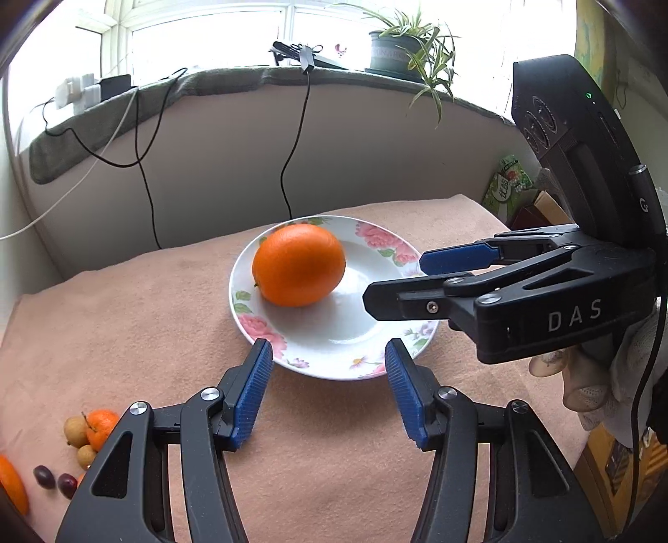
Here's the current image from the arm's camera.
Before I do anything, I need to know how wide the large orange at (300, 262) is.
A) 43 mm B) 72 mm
B
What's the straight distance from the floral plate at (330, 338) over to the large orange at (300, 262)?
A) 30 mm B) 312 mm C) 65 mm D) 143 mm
C
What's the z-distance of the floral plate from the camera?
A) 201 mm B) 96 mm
A
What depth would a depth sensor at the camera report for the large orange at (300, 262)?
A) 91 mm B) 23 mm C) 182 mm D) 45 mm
C
